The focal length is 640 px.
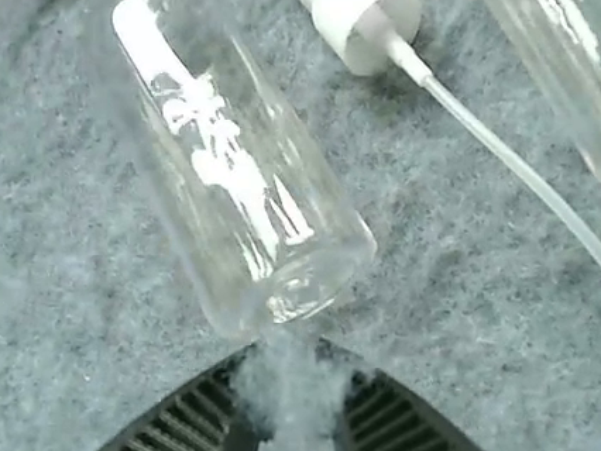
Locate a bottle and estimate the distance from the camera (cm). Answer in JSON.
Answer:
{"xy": [241, 186], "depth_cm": 14.7}

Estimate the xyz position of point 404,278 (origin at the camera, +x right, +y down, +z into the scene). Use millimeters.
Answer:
(25, 13, 156)

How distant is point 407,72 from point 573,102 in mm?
41

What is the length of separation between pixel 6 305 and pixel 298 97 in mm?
116

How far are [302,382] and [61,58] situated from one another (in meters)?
0.152

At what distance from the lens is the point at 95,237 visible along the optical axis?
19.6 cm

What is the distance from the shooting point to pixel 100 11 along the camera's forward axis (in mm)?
211

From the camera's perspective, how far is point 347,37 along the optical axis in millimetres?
156

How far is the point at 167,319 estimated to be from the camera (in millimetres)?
180

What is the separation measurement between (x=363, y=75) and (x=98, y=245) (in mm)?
94

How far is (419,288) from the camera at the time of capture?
0.154 m

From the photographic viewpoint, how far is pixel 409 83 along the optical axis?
16.4 centimetres

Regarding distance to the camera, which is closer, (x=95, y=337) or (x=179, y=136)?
(x=179, y=136)

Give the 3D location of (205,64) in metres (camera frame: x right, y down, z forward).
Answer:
(-0.025, -0.042, 0.170)

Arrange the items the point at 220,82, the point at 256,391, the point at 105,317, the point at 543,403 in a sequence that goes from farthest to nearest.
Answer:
1. the point at 105,317
2. the point at 220,82
3. the point at 543,403
4. the point at 256,391

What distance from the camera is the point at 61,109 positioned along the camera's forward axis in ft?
0.690

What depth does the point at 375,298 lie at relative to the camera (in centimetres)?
15.7

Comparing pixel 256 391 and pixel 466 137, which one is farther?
pixel 466 137
